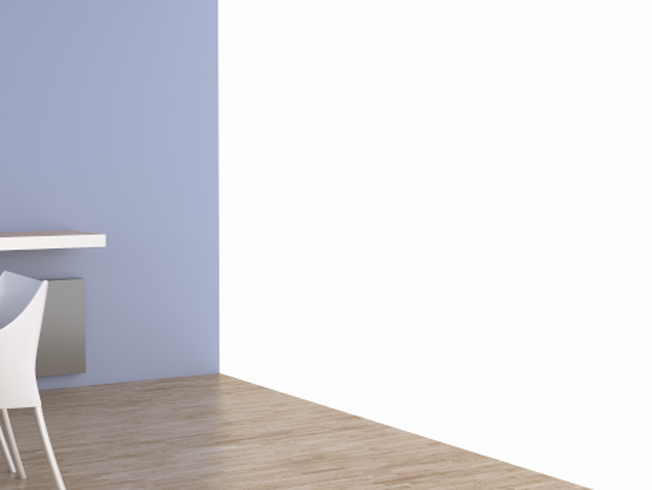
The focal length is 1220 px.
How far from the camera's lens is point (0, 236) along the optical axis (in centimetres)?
580

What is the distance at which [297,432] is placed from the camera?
213 inches

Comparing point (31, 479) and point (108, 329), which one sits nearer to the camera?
point (31, 479)

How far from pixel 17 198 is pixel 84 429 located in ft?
4.77

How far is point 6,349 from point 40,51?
2660 millimetres

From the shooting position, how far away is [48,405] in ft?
19.5

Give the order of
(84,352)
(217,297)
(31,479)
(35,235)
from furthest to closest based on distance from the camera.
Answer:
(217,297), (84,352), (35,235), (31,479)

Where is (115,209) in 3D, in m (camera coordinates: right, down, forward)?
(-1.14, -0.19, 6.54)

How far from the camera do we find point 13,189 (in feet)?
20.4

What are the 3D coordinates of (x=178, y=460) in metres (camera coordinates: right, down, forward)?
(-0.59, 0.86, 4.87)

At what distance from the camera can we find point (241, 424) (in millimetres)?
5564

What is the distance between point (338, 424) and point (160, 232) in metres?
1.72

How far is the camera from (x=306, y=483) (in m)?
4.53

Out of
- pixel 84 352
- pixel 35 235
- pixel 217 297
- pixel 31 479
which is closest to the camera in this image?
pixel 31 479

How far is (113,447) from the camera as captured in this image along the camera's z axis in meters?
5.06

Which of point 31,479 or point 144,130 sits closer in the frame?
point 31,479

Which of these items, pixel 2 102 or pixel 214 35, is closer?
pixel 2 102

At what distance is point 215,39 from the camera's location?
268 inches

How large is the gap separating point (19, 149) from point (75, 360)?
114 centimetres

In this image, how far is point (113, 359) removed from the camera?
21.6 ft

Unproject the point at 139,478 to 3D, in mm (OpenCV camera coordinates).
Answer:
(-704, 882, 4574)

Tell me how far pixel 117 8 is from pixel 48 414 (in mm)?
2213

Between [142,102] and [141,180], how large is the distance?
42 cm
